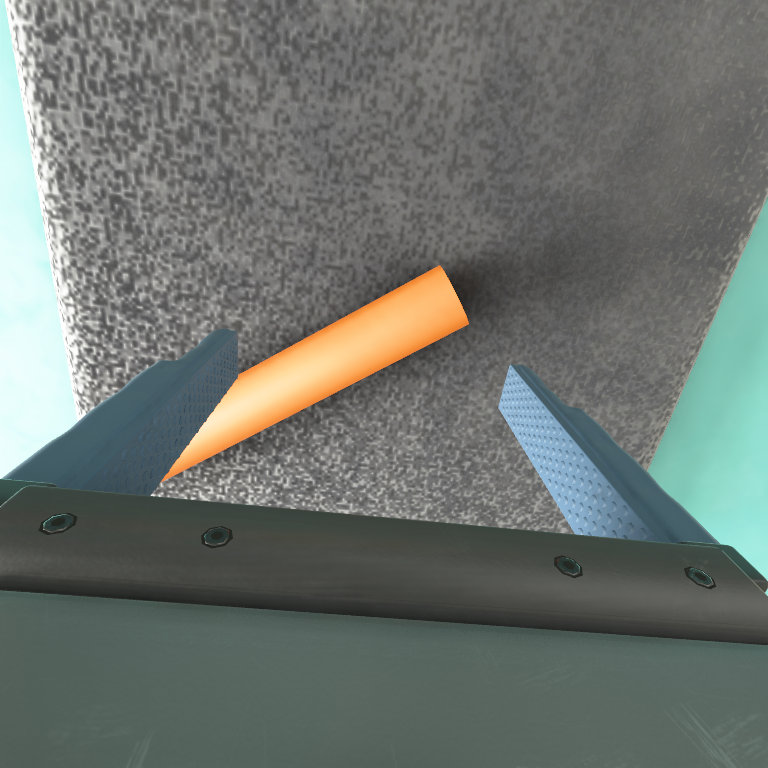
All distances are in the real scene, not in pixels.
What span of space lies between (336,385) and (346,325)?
3.7 cm

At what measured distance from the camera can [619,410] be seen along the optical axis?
31.7 centimetres

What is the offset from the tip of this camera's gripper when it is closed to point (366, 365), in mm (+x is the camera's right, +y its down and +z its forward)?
(-6, -5, 49)

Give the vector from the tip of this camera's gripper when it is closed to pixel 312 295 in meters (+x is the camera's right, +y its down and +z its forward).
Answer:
(-0.041, -0.051, 0.069)

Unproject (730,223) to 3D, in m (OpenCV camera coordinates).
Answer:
(0.215, -0.099, 0.267)

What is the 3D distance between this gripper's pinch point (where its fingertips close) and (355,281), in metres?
0.090

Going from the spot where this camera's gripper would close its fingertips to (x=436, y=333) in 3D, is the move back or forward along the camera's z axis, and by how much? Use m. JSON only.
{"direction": "forward", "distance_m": 0.044}

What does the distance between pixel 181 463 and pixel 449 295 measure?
0.200m

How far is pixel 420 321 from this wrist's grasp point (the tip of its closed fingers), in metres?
0.054

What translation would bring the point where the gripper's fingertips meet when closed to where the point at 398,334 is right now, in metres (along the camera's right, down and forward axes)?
(0.013, -0.022, 0.040)

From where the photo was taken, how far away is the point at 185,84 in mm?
231

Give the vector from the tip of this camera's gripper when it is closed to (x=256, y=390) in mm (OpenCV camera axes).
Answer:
(-73, 10, 54)

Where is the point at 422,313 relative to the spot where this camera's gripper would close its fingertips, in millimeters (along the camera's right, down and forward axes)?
(27, -34, 36)

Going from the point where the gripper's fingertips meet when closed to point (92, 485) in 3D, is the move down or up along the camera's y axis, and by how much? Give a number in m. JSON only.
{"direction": "down", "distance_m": 0.029}

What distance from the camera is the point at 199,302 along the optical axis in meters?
0.277

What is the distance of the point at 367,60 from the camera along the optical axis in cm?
22.9

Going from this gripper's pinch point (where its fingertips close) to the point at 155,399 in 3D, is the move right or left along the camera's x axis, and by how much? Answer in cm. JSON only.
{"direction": "left", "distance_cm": 6.3}

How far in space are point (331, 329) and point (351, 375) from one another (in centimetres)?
3.0

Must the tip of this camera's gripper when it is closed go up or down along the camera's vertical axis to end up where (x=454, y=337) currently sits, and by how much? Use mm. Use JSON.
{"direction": "up", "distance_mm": 25}

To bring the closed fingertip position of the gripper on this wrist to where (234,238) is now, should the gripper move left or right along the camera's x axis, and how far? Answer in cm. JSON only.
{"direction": "left", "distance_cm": 8.6}
